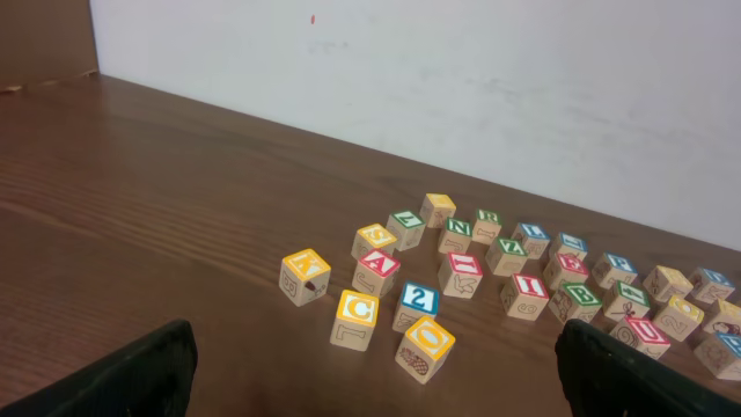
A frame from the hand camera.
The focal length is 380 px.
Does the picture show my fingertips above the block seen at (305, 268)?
no
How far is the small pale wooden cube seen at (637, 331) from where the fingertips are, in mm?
about 346 mm
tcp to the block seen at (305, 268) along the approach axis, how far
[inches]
about 7.1 in
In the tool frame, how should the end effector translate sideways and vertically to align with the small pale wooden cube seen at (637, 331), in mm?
238 mm to the right, then 174 mm down
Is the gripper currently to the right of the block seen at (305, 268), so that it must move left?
yes
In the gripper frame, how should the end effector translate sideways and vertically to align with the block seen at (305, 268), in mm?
55 mm to the left, then 104 mm down
